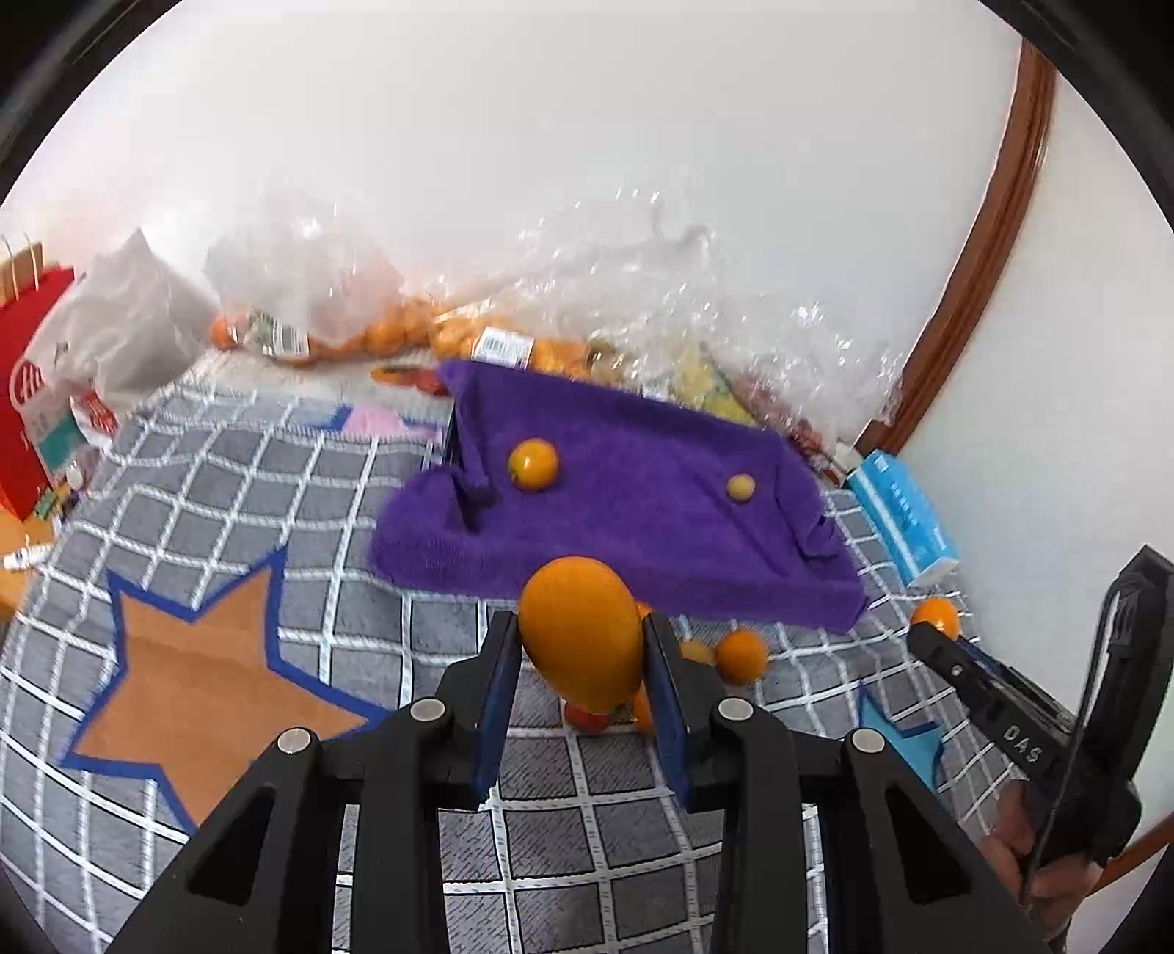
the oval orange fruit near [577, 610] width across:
1.2 inches
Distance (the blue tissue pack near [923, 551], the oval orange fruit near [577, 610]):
17.8 inches
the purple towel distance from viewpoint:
13.8 inches
